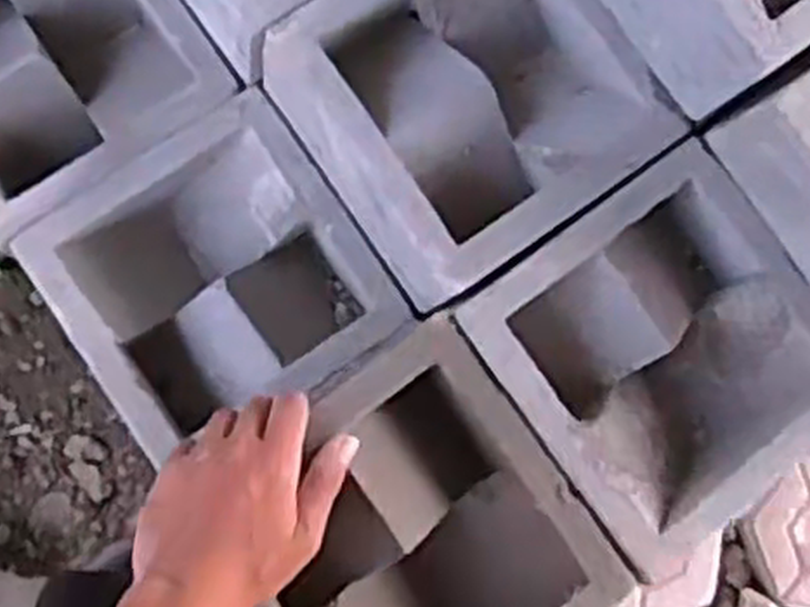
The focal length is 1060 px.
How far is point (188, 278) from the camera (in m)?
0.714
